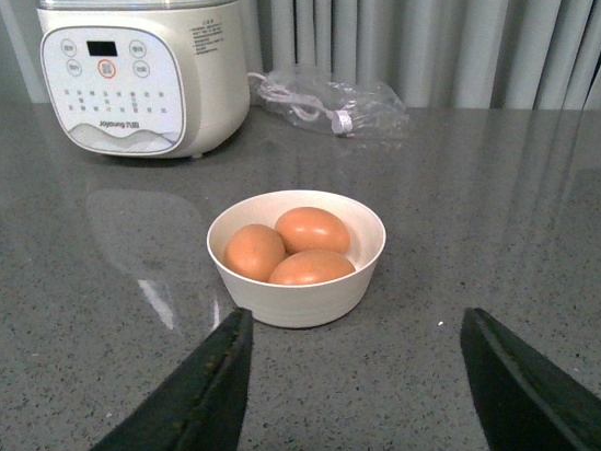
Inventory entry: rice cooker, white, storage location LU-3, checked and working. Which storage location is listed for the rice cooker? LU-3
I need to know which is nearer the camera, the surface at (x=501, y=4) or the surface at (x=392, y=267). surface at (x=392, y=267)
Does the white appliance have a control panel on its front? Yes, it does
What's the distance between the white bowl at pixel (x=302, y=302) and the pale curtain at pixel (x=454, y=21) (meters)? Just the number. 0.594
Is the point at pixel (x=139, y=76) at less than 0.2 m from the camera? No
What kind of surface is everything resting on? A dark grey speckled tabletop
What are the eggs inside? A round, pale bowl
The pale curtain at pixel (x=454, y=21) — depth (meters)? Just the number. 0.660
